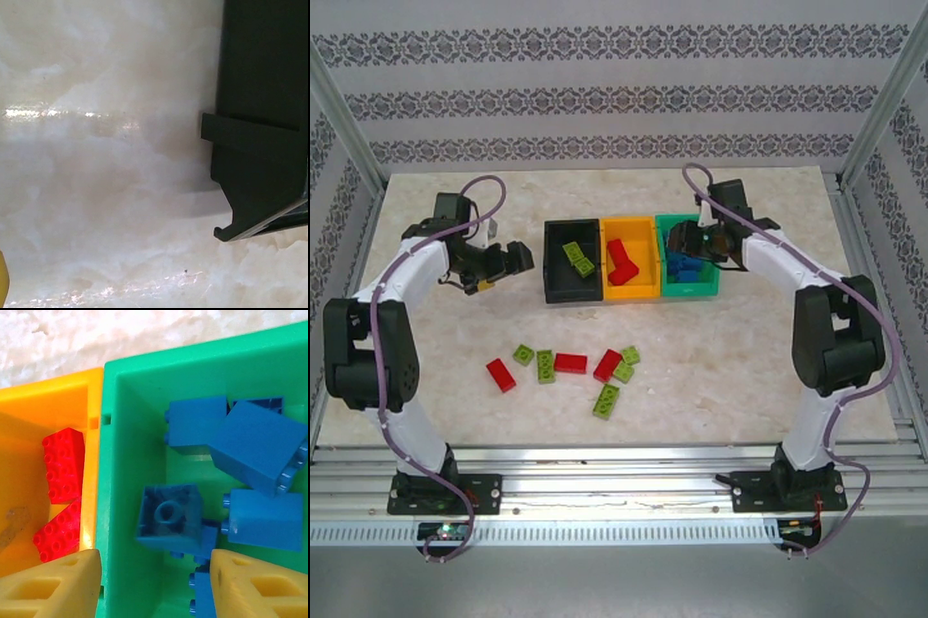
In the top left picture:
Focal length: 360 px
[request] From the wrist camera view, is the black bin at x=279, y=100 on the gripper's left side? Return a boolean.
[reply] false
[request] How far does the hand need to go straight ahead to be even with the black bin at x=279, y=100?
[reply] 7 centimeters more.
